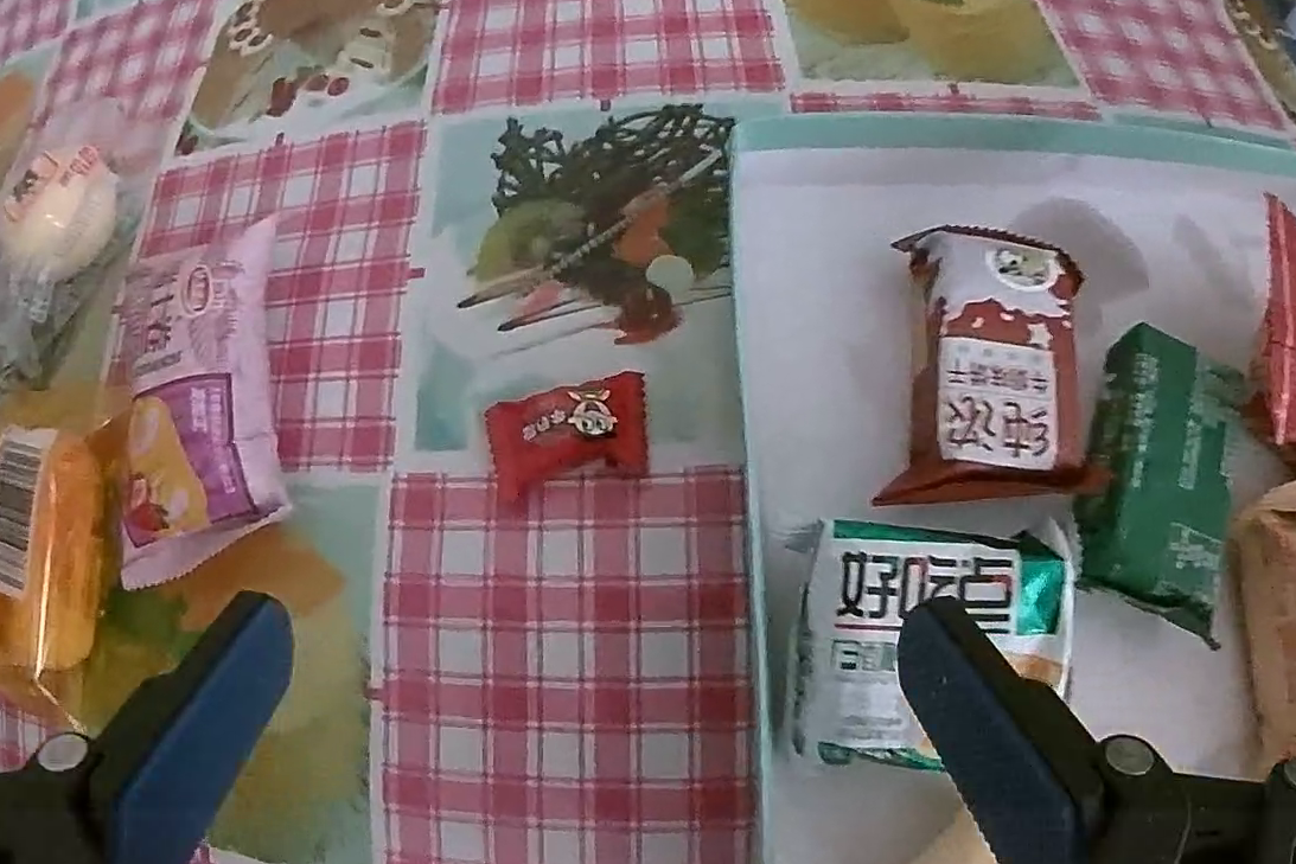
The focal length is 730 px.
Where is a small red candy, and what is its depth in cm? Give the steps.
Location: (566, 428)
Endpoints: (493, 452), (645, 421)
Size in the image = sqrt((645 - 493)^2 + (452 - 421)^2) = 155 px
Real size: about 4.1 cm
Distance = focal length * real size / size in the image = 730 * 4.1 / 155 = 19.3 cm
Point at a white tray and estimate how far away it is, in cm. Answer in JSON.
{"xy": [1159, 213], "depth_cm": 19.1}
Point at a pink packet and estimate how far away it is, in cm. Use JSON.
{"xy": [204, 477], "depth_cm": 17.1}
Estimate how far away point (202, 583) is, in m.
0.193
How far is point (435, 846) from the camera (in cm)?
16.1
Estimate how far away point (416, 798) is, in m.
0.166
